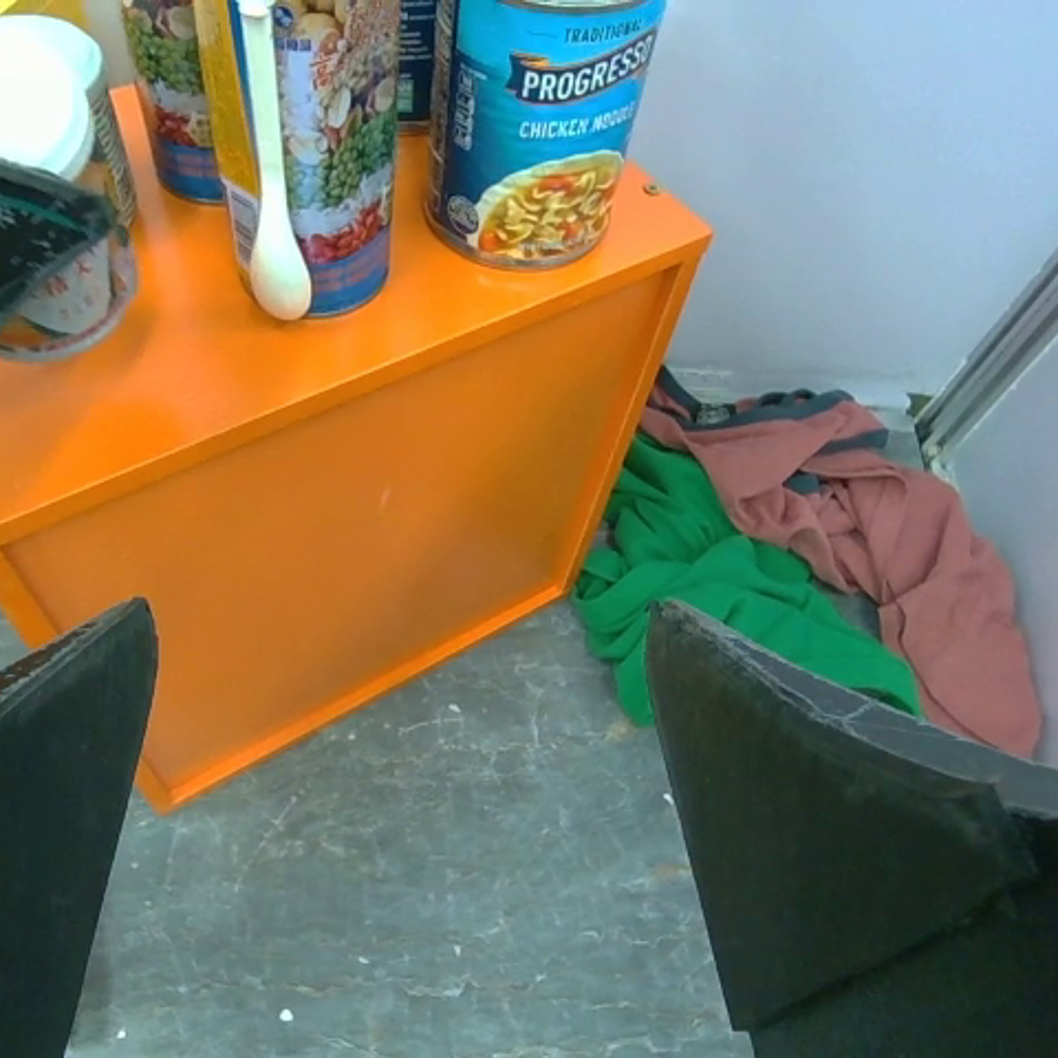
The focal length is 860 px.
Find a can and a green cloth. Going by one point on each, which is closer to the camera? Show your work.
Can: pixel (536, 78), depth ≈ 30.3 cm
Green cloth: pixel (679, 549), depth ≈ 66.2 cm
Depths: 30.3 < 66.2
Answer: can
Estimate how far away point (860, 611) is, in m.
0.67
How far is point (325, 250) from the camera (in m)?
0.32
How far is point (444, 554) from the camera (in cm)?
51.7
